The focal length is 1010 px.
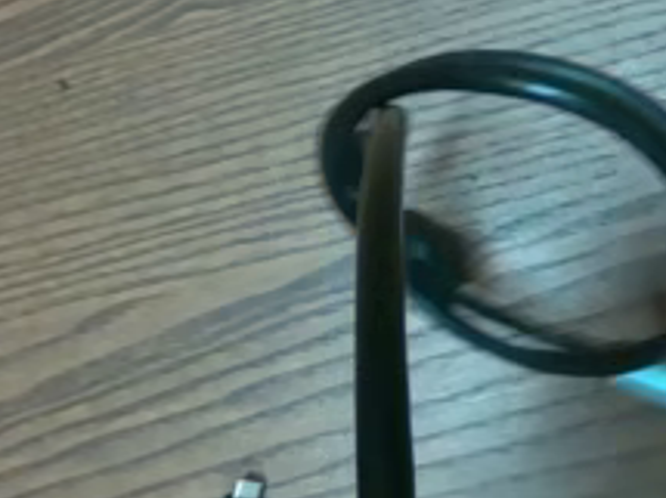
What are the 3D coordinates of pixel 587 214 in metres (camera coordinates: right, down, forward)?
(0.072, -0.010, 0.281)

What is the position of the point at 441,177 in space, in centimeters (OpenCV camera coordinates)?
(3.2, -2.1, 29.2)

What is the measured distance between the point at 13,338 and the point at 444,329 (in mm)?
141

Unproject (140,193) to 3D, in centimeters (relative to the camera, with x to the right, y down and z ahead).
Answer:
(-5.9, -1.7, 31.9)

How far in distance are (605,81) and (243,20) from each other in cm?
11.0

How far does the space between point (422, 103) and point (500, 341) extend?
0.07m

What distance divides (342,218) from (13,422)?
12.9 cm

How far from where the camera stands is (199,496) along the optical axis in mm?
314

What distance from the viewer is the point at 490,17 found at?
0.947ft

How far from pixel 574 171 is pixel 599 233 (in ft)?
0.06

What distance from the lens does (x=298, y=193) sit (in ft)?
1.00

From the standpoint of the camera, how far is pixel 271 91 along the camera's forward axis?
307 millimetres

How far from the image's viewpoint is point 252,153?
0.31 metres

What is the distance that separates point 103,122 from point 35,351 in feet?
0.25

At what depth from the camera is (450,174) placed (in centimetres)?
29.2

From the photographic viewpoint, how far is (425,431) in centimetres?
29.4

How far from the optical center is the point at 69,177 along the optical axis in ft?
1.07

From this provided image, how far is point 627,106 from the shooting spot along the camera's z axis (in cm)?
27.4
